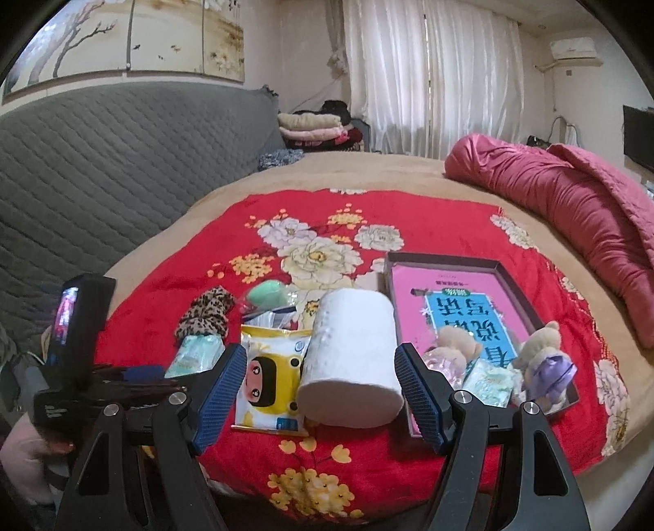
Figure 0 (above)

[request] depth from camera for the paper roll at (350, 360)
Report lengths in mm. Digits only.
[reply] 190
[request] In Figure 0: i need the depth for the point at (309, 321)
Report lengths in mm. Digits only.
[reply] 328
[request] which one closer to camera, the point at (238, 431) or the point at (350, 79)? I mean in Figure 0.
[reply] point at (238, 431)
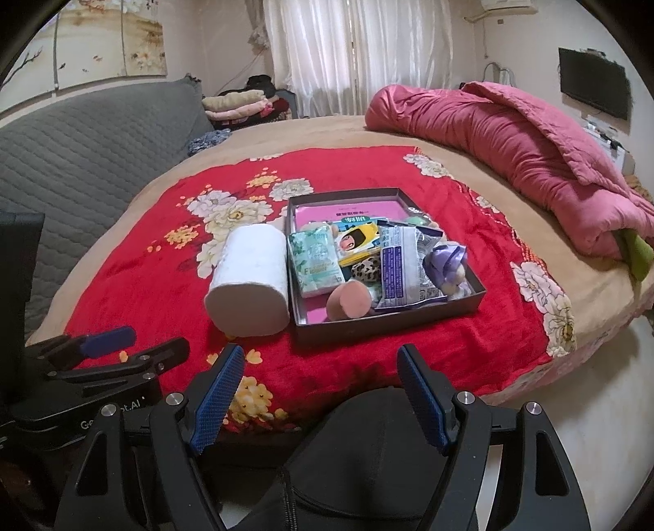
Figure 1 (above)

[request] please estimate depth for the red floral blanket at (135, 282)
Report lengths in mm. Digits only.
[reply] 368
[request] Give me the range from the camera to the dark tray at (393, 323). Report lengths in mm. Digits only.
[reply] 252
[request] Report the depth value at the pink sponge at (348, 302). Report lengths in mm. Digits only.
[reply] 242
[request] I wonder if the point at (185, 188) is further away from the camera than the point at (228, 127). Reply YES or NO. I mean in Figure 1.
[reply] NO
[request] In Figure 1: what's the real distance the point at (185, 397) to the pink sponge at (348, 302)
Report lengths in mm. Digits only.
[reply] 186
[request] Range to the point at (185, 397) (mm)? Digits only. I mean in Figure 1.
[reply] 71
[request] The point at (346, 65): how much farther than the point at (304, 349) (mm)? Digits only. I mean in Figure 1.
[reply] 1779
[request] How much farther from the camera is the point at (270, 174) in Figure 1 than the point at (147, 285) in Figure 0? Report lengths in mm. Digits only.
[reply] 257
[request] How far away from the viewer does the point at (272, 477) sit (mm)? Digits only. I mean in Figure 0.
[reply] 182
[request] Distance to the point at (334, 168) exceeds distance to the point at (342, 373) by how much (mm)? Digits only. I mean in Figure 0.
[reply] 978
